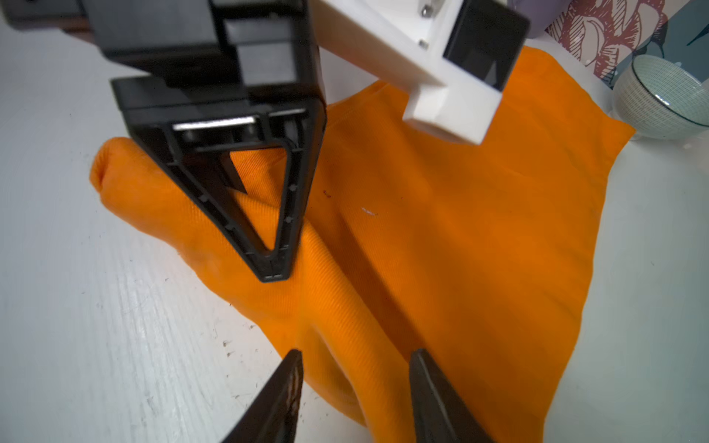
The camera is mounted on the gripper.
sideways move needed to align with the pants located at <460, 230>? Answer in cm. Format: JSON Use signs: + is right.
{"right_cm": 9.0}
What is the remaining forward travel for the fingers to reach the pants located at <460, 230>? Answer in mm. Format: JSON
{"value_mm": 127}
